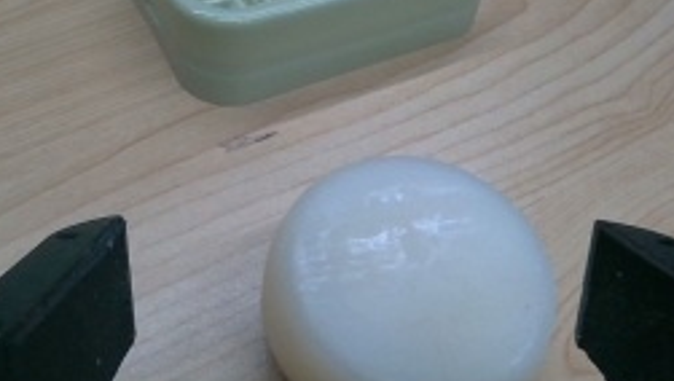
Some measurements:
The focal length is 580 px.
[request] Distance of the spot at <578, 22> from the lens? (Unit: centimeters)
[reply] 24.6 centimetres
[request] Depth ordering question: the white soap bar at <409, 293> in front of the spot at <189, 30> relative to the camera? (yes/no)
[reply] Yes
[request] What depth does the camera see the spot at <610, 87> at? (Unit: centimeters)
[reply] 22.6 centimetres
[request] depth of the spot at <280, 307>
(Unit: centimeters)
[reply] 12.3 centimetres
